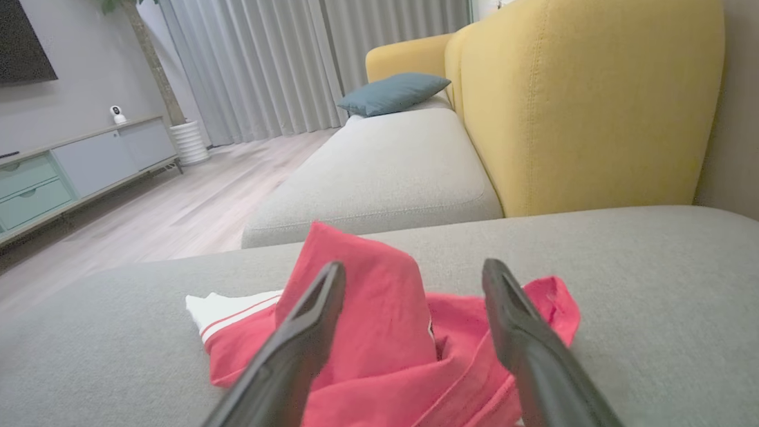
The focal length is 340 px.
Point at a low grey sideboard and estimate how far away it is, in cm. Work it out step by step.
Location: (35, 184)
Edges: (43, 148), (72, 208)
Apparent size = sqrt((72 - 43)^2 + (208 - 148)^2) = 67 px
True size ≈ 36.4 cm
Distance = focal length * true size / apparent size = 340 * 36.4 / 67 = 184.7 cm
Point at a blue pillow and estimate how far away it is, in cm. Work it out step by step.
Location: (385, 97)
Edges: (346, 109), (443, 78)
Apparent size = sqrt((443 - 346)^2 + (109 - 78)^2) = 102 px
True size ≈ 53.3 cm
Distance = focal length * true size / apparent size = 340 * 53.3 / 102 = 177.7 cm
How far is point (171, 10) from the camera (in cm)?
329.5
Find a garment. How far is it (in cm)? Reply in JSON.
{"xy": [413, 401], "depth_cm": 17.6}
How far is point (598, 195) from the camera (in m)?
0.563
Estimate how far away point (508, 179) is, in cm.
65.5
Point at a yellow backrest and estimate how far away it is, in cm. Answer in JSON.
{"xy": [585, 74], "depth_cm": 48.1}
